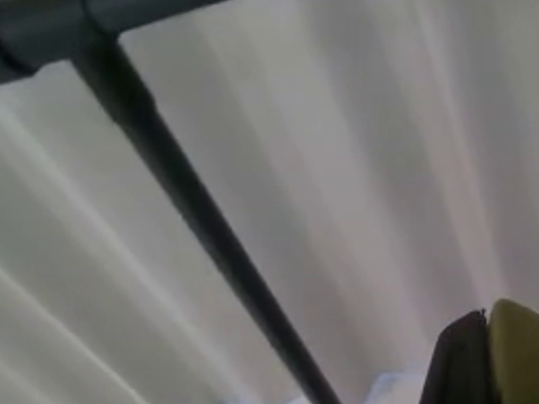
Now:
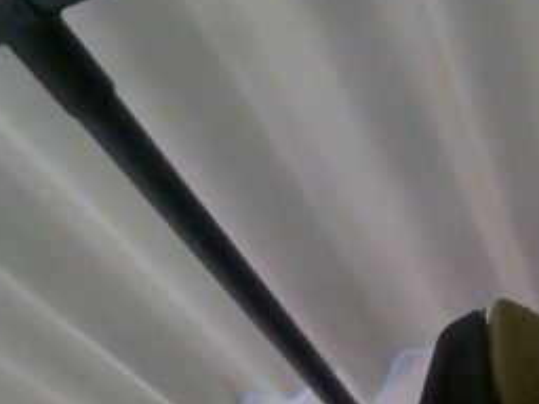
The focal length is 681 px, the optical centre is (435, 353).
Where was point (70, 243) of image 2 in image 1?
[66, 248]
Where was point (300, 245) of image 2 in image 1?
[291, 264]
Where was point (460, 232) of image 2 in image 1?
[446, 261]
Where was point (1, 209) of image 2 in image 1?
[1, 211]
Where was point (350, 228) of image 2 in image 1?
[341, 251]
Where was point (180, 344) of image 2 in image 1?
[165, 354]
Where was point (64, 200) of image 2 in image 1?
[64, 207]
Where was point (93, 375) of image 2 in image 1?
[76, 381]
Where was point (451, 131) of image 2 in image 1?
[444, 165]
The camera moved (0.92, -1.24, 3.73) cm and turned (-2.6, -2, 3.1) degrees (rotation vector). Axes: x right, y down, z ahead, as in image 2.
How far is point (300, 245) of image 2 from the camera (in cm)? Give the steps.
In image 1: (291, 264)
Lens distortion: small
With the camera's turn undone = (291, 264) rotated by (2.6, 2, -3.1) degrees = (309, 240)
Disparity in x = 309 − 300 = 9 px, too small to triangulate
Depth ≈ 119.0 cm
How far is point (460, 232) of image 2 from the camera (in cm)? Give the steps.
In image 1: (446, 261)
Lens distortion: small
With the camera's turn undone = (446, 261) rotated by (2.6, 2, -3.1) degrees = (464, 228)
Disparity in x = 464 − 460 = 4 px, too small to triangulate
Depth ≈ 122.2 cm
